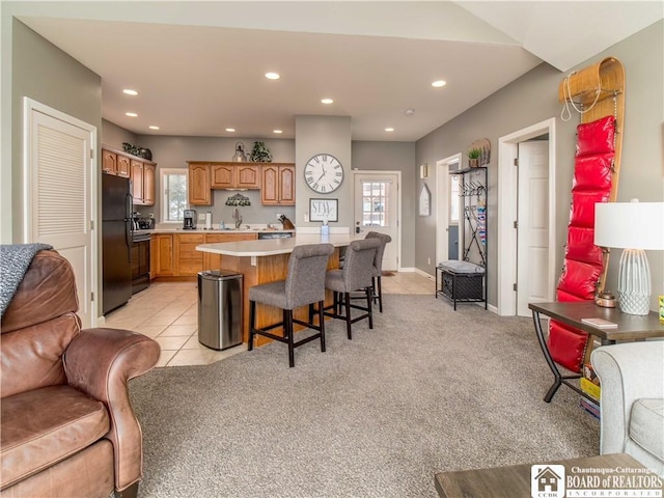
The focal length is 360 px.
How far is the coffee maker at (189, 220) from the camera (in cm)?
660.2
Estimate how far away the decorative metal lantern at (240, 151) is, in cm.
673.0
